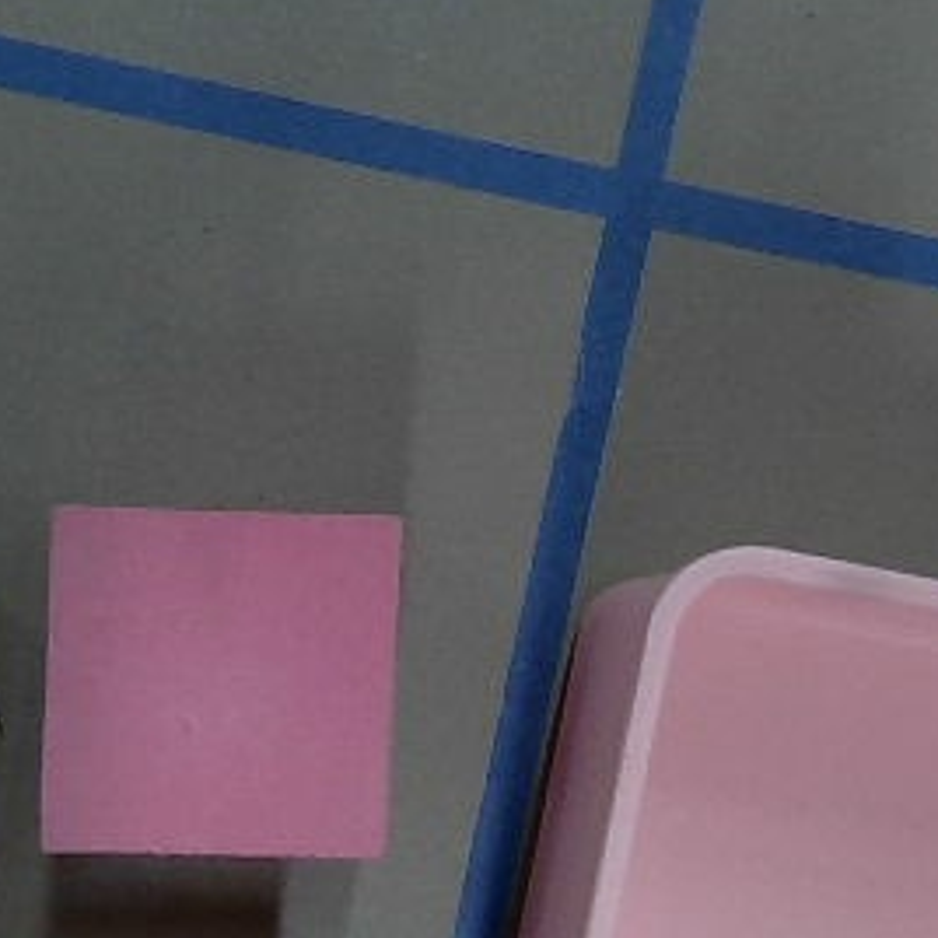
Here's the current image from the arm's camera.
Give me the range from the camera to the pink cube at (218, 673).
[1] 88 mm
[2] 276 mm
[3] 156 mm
[2]
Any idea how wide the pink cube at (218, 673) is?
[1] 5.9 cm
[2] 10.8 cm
[1]
